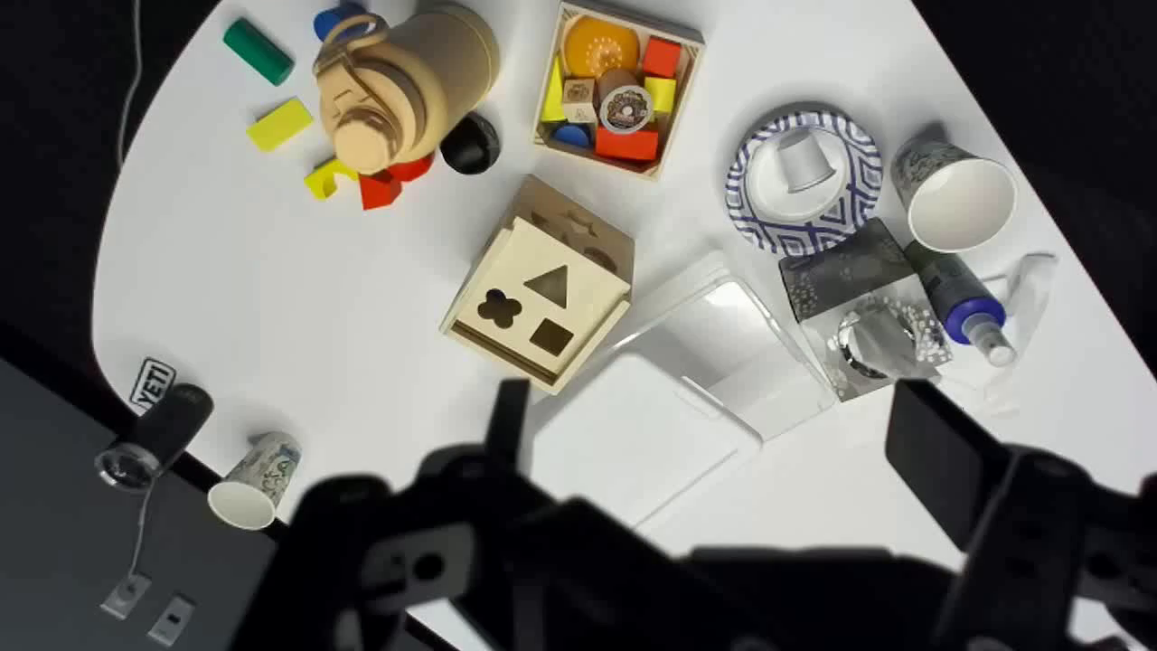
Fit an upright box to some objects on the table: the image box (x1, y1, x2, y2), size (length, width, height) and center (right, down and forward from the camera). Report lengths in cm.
1. beige thermos jug: [314, 5, 499, 175], [9.0, 7.8, 26.6], [-12.6, -21.2, 54.2] cm

